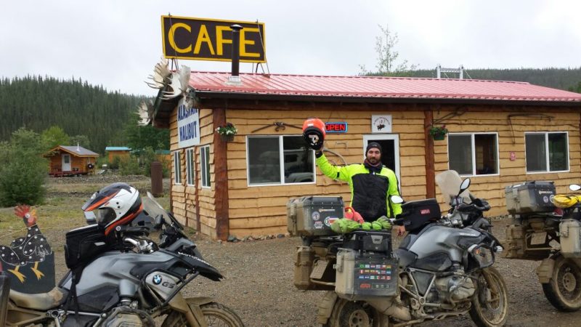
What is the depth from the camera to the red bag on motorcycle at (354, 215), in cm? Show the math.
Opposite edges: (344, 214), (364, 220)
Real size across the line of sight ≈ 16.7 cm
Size in pixels = √((364 - 344)² + (220 - 214)²) = 21 px
Focal length ≈ 530 px
Distance = focal length · real size / size in pixels = 530 · 16.7 / 21 = 421.5 cm
